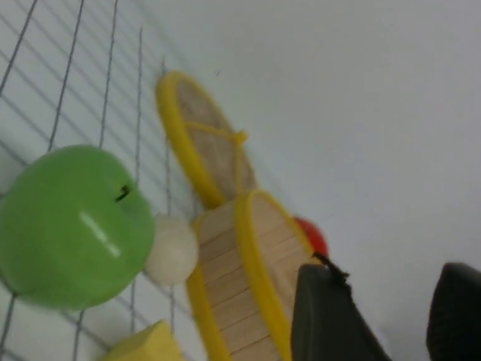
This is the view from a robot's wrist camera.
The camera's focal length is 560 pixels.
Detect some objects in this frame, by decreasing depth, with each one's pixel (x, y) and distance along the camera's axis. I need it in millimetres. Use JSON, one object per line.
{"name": "red object", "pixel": [313, 233], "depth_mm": 641}
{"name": "round bamboo basket", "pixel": [211, 153], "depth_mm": 621}
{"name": "white round object", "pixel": [173, 257], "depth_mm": 408}

